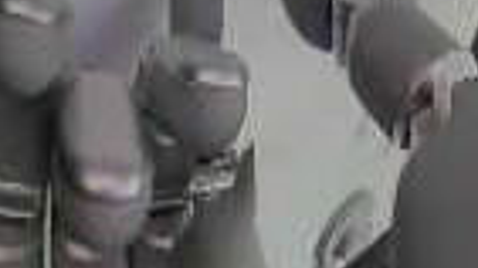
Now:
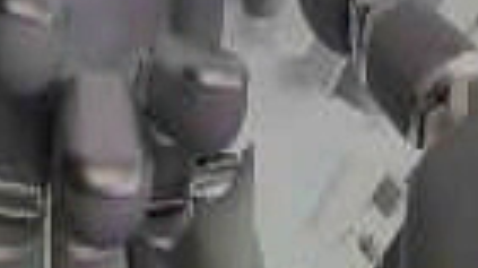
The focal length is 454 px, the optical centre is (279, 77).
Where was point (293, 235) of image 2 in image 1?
[340, 156]
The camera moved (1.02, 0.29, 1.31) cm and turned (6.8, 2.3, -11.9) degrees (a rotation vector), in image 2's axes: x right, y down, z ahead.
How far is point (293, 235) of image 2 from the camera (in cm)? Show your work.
In image 1: (340, 156)
Lens distortion: too large to triangulate
Depth ≈ 26.9 cm
